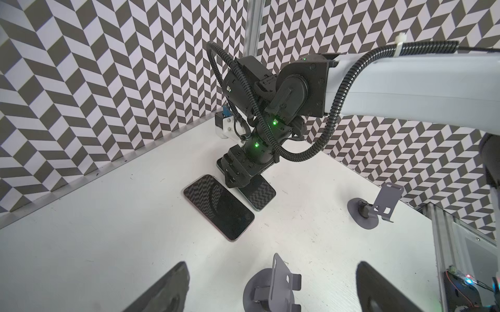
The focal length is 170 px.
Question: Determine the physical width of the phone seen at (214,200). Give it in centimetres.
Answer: 6.8cm.

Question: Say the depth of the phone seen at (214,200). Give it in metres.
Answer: 0.367m.

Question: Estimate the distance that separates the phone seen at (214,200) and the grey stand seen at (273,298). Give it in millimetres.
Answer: 219mm.

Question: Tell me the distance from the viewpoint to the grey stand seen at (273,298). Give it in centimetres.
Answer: 19.8cm.

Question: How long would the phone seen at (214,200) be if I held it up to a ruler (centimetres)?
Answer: 14.5cm.

